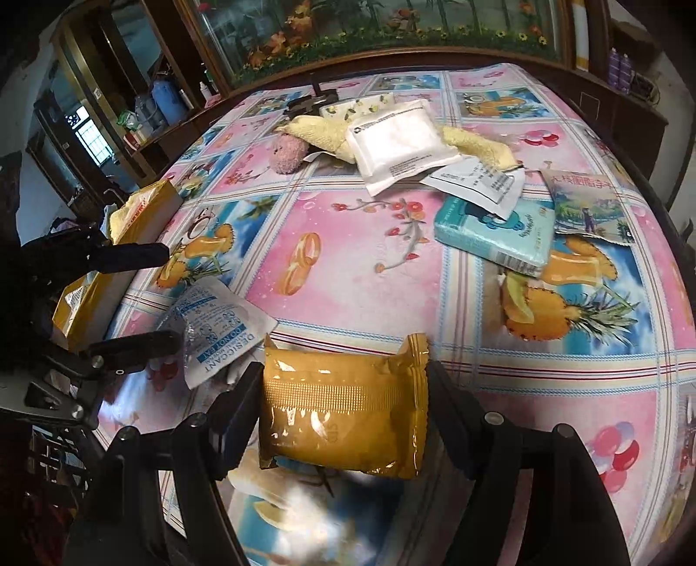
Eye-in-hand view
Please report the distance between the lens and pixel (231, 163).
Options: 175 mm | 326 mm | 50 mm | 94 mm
326 mm
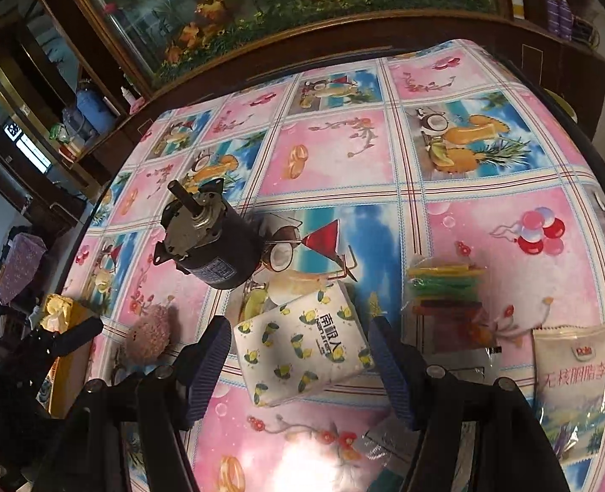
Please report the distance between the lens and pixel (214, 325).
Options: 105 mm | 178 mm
105 mm
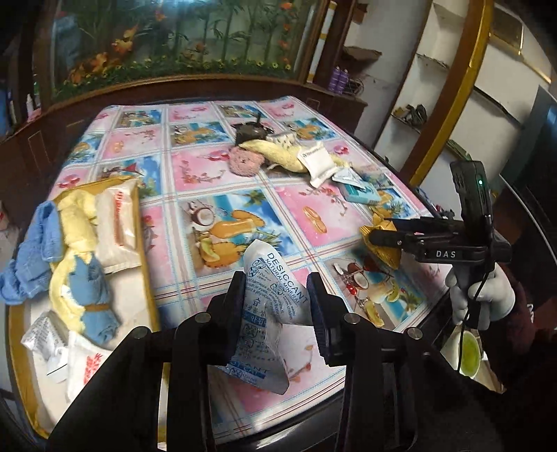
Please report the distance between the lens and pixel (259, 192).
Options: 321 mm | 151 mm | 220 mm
321 mm
